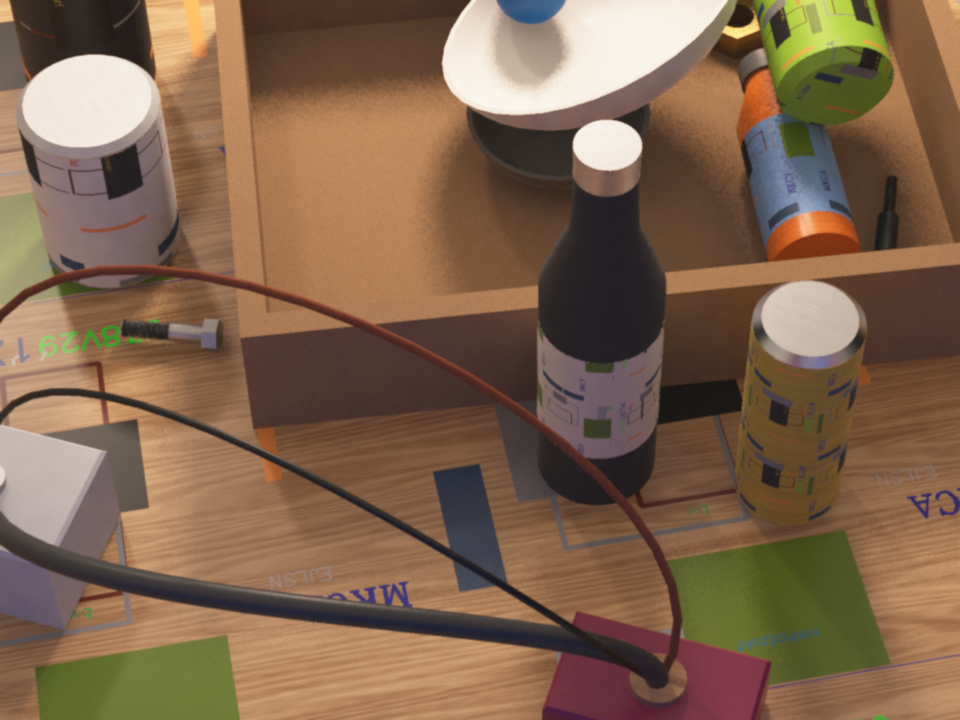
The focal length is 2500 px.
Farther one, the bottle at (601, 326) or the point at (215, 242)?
point at (215, 242)
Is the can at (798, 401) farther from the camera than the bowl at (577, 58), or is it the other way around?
bowl
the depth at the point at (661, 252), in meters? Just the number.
1.36
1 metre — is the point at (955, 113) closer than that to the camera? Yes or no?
No.
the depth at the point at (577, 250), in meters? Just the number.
1.13
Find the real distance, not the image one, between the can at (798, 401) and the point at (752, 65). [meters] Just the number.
0.29
